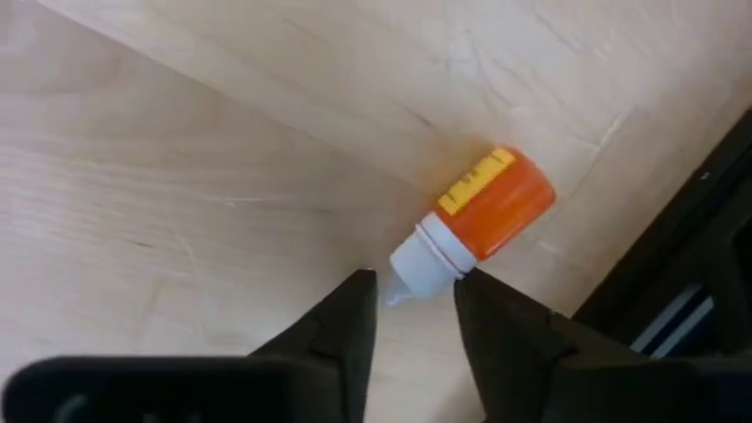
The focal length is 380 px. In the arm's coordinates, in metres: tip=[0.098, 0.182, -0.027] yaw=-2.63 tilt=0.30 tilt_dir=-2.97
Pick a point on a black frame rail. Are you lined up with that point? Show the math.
Black frame rail: at (693, 270)
Going straight down, the gripper lands at: (413, 278)
Error right in the image ≈ 0.075 m
Error up in the image ≈ 0.005 m
Image right, in the arm's axes = (cos(yaw), sin(yaw)) = (cos(-2.63), sin(-2.63)) = (-0.872, -0.490)
Image up, in the arm's axes = (-sin(yaw), cos(yaw)) = (0.490, -0.872)
Move = error right × image right + error up × image up = 0.075 × (-0.872, -0.490) + 0.005 × (0.490, -0.872) = (-0.063, -0.041) m
New position = tip + move = (0.098, 0.182) + (-0.063, -0.041) = (0.035, 0.141) m
Length of the move = √((-0.063)² + (-0.041)²) = 0.075 m
Lined up (within 0.02 m)? 0.075 ≥ 0.02, so no
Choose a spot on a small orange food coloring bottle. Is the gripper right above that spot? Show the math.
Small orange food coloring bottle: at (476, 223)
Going straight down, the gripper lands at: (413, 278)
Error right in the image ≈ 0.006 m
Error up in the image ≈ 0.027 m
Image right, in the arm's axes = (cos(yaw), sin(yaw)) = (cos(-2.63), sin(-2.63)) = (-0.872, -0.490)
Image up, in the arm's axes = (-sin(yaw), cos(yaw)) = (0.490, -0.872)
Move = error right × image right + error up × image up = 0.006 × (-0.872, -0.490) + 0.027 × (0.490, -0.872) = (0.008, -0.026) m
New position = tip + move = (0.098, 0.182) + (0.008, -0.026) = (0.106, 0.156) m
Length of the move = √(0.008² + (-0.026)²) = 0.027 m
Lined up (within 0.02 m)? 0.027 ≥ 0.02, so no
